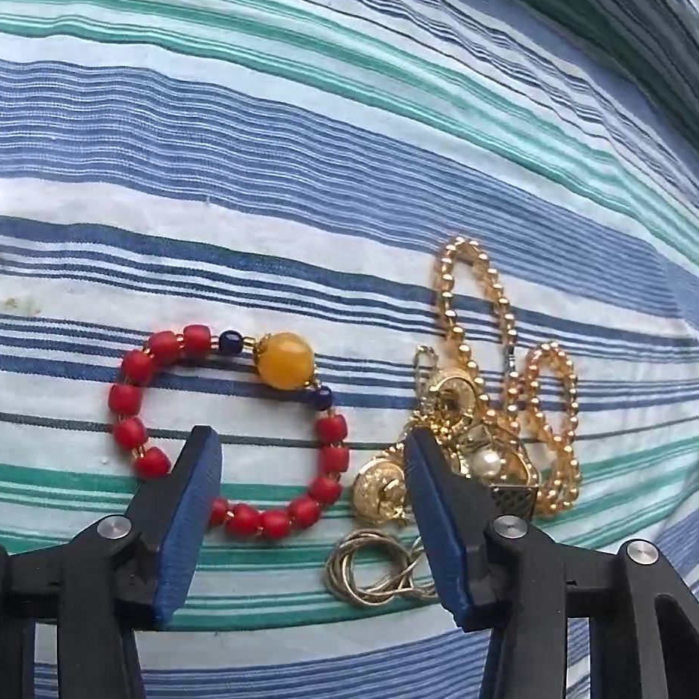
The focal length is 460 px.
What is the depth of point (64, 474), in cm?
11.3
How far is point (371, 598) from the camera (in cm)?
13.6
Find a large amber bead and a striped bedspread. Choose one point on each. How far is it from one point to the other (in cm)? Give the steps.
Large amber bead: at (283, 356), depth: about 13.5 cm
Striped bedspread: at (187, 86), depth: about 15.4 cm
Gap across the image: about 10.7 cm
Depth gap = 15.4 - 13.5 = 1.9 cm
Total distance = sqrt(gap across the image^2 + depth gap^2) = sqrt(10.7^2 + 1.9^2) = 10.9 cm
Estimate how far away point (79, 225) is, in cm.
12.9
